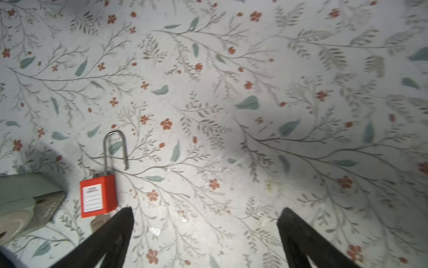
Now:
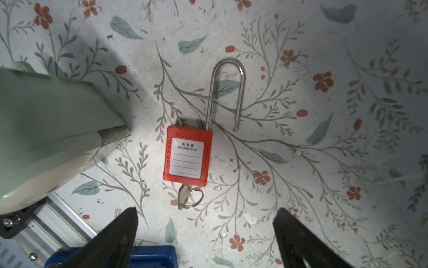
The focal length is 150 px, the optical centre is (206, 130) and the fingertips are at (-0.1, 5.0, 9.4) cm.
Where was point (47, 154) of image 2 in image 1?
out of view
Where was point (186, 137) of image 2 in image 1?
[90, 184]
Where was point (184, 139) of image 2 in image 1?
[90, 185]
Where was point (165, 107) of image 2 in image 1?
[85, 171]
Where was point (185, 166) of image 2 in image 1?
[93, 203]
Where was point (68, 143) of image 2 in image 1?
[7, 206]
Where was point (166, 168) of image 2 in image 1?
[82, 208]
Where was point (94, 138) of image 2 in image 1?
[29, 201]
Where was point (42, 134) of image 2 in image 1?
out of view
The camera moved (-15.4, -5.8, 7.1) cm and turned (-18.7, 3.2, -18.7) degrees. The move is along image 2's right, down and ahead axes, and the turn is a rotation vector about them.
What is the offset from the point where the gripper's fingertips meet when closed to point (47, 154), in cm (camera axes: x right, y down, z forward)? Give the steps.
Match in image 1: out of view, so can't triangulate
Estimated depth: about 7.7 cm
Right of the camera = (x - centre x) * depth / focal length = (47 - 206) * 7.7 / 150 = -8.2 cm
Down from the camera = (y - centre y) * depth / focal length = (154 - 130) * 7.7 / 150 = 1.2 cm
Offset = (right, down, depth) - fingertips = (-8.2, 1.2, 7.7) - (-0.1, 5.0, 9.4) = (-8.1, -3.8, -1.7) cm
Between the fingers? no
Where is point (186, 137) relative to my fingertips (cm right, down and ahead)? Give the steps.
Match in image 1: (90, 184)
Lens distortion: small
With the camera's turn undone = (90, 184) rotated by (18.7, -3.2, 18.7) degrees = (75, 93)
Disparity in x = 75 - 186 = -111 px
Pixels from centre = 75 - 206 = -131 px
Depth = (focal length * move right - pixels from centre * move ahead) / disparity = (150 * (-15.4) - (-131) * 7.1) / (-111) = (-2310 - (-930.1)) / (-111) = -1379.9 / (-111) = 12.4 cm
Right of the camera = (x - centre x) * depth / focal length = (186 - 206) * 12.4 / 150 = -1.7 cm
Down from the camera = (y - centre y) * depth / focal length = (137 - 130) * 12.4 / 150 = 0.6 cm
Offset = (right, down, depth) - fingertips = (-1.7, 0.6, 12.4) - (-0.1, 5.0, 9.4) = (-1.6, -4.4, 3.0) cm
Between the fingers? no
